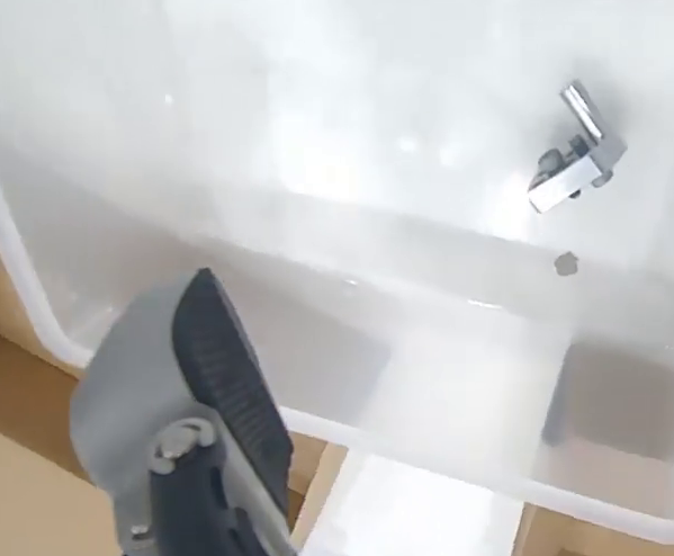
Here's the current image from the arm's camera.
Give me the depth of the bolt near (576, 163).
0.203 meters.
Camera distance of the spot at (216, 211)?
0.316 meters.
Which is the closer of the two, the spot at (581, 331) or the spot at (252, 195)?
The spot at (581, 331).
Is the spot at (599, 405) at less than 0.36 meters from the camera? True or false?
True.
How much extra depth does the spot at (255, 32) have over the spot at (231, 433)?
0.155 meters.
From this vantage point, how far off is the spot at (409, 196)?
0.258 meters.
